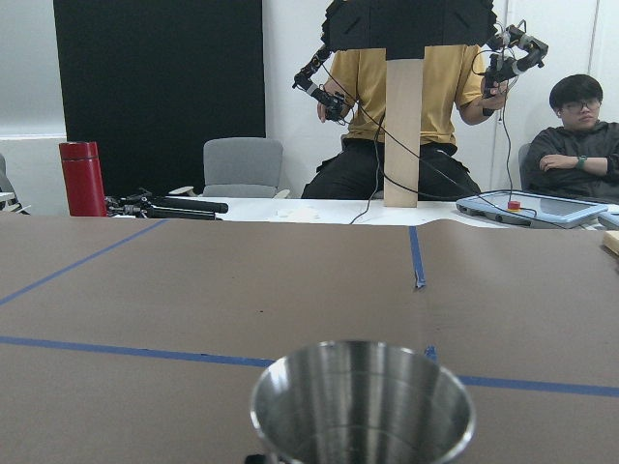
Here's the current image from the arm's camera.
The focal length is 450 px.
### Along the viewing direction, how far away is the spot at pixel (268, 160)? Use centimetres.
Somewhere near 232.7 centimetres.

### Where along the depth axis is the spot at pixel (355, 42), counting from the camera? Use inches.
Roughly 46.7 inches from the viewpoint.

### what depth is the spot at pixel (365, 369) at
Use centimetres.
It's about 12.0 centimetres away.

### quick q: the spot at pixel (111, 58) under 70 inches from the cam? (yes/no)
no

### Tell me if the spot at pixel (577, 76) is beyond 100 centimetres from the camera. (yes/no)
yes

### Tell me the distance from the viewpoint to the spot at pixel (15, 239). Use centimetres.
65.7 centimetres or so.

